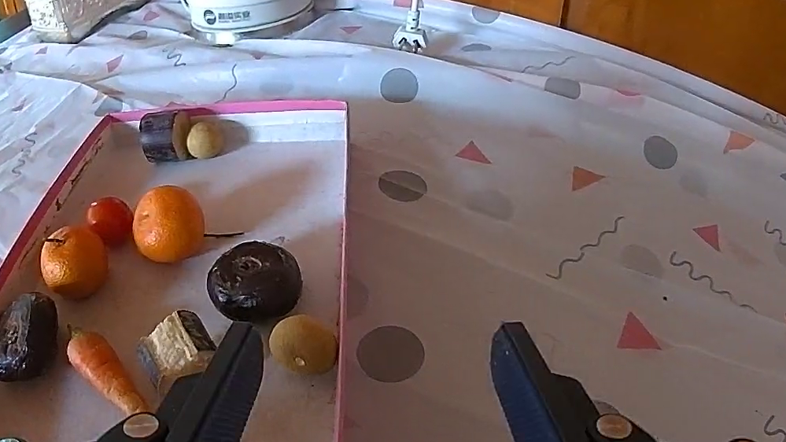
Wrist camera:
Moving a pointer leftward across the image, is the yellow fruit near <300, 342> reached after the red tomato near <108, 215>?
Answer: no
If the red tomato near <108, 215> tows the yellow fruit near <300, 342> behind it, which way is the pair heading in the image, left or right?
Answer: left
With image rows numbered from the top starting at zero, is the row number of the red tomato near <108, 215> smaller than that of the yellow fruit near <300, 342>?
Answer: yes
